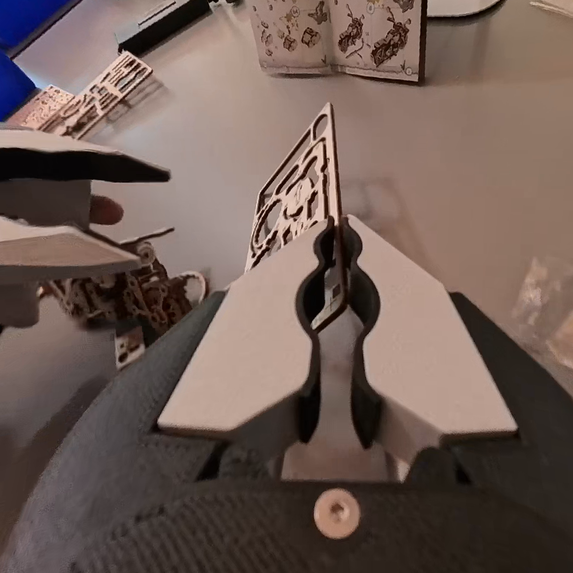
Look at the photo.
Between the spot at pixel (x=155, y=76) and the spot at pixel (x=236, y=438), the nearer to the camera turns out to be the spot at pixel (x=236, y=438).
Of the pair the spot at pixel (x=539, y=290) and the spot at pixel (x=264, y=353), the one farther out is the spot at pixel (x=539, y=290).
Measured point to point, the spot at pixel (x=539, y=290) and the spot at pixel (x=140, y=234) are 293 mm apart.
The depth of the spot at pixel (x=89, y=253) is 157 mm.
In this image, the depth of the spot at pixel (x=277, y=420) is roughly 71 mm.
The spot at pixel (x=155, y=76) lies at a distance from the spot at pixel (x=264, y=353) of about 488 mm.
